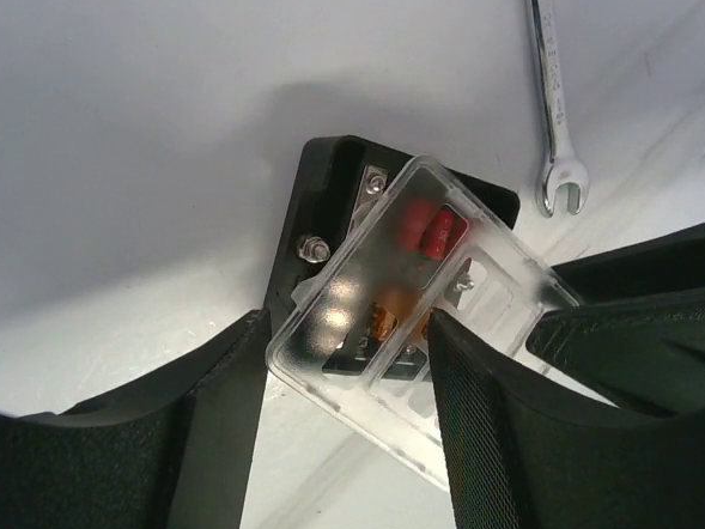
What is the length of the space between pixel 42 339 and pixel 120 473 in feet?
0.438

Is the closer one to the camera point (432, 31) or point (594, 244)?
point (432, 31)

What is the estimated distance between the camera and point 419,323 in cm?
15.3

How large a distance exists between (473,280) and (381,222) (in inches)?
1.55

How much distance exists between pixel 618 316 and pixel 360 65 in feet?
0.430

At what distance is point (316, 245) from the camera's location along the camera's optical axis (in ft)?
0.565

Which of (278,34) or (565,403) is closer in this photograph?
(565,403)

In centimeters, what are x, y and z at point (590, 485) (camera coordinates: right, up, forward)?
(2.7, -2.5, 5.4)

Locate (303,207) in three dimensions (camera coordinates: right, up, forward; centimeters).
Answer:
(-1.8, 2.1, 17.5)

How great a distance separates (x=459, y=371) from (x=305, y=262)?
86mm

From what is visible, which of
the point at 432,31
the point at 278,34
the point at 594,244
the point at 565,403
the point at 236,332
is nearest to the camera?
the point at 565,403

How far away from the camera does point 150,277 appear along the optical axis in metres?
0.173

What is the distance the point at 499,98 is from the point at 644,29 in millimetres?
103

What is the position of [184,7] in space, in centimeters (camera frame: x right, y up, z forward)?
(-5.7, 8.8, 15.7)

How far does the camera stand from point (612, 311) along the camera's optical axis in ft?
0.434

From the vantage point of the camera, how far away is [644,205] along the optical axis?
0.919 ft

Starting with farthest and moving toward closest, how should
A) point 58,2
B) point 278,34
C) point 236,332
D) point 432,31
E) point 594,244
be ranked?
point 594,244, point 432,31, point 278,34, point 58,2, point 236,332

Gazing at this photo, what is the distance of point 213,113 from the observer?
16.9 centimetres

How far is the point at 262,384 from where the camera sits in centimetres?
13.8

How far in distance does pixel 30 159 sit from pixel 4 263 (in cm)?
3.6

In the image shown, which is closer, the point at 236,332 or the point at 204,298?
the point at 236,332

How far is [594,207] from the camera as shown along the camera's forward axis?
262 millimetres

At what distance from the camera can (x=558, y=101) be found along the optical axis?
229mm
